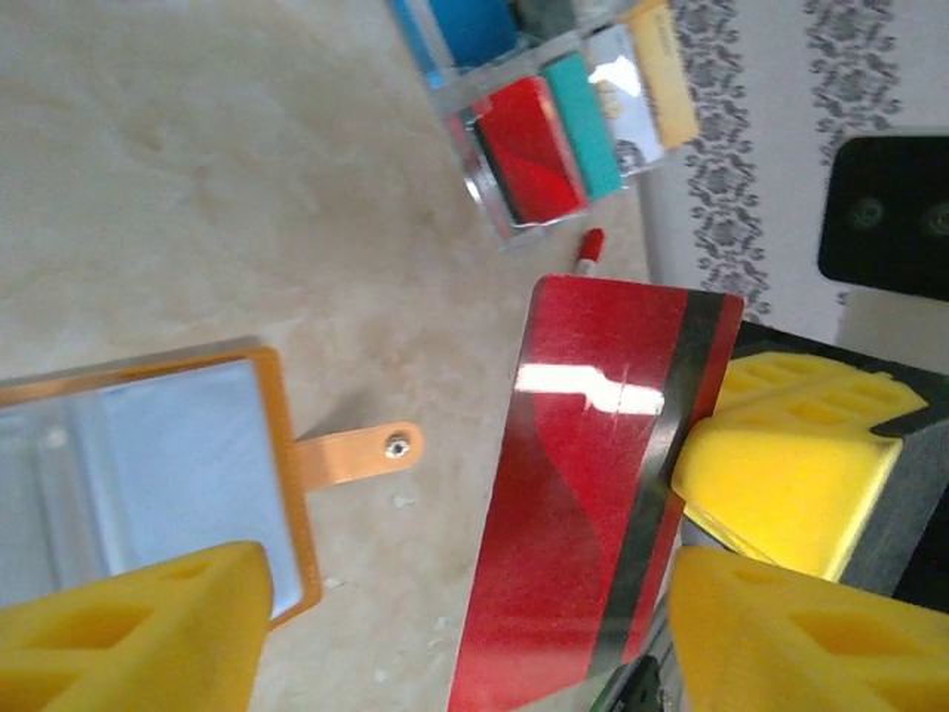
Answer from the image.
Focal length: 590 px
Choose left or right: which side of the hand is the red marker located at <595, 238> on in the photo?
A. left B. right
B

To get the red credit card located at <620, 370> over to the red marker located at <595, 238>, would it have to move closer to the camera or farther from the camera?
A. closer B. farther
B

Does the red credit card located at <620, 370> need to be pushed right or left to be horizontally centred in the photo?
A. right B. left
B

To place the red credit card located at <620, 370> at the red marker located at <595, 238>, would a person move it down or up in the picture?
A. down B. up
B

